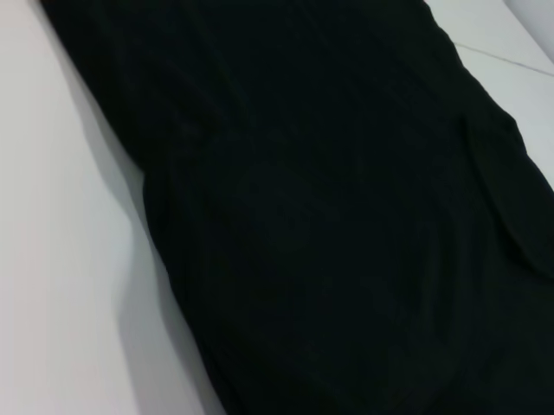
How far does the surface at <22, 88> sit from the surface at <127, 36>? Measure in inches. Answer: About 2.7in
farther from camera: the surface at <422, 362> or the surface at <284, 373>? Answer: The surface at <422, 362>
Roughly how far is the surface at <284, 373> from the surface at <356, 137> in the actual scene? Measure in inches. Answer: About 8.2in
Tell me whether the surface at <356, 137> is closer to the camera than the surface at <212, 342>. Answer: No
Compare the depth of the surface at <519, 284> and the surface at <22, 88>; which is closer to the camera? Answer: The surface at <22, 88>
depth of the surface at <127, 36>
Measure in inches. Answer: About 11.4in
